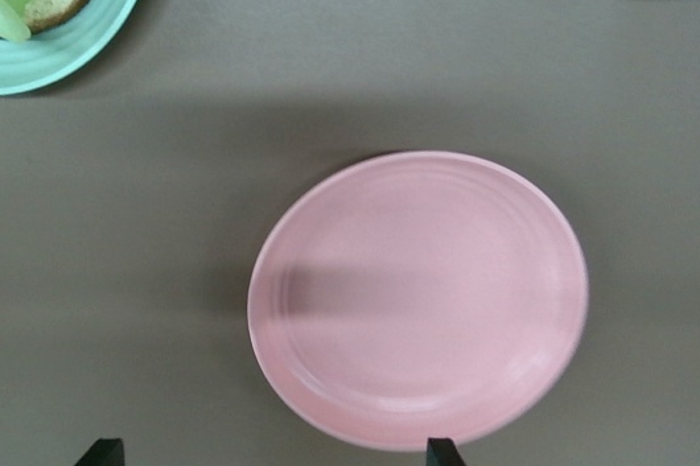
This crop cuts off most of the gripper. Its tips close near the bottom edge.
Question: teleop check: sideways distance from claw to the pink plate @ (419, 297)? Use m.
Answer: right 0.080 metres

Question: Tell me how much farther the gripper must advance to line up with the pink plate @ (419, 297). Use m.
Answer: ~0.162 metres

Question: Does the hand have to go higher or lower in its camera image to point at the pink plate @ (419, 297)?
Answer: up

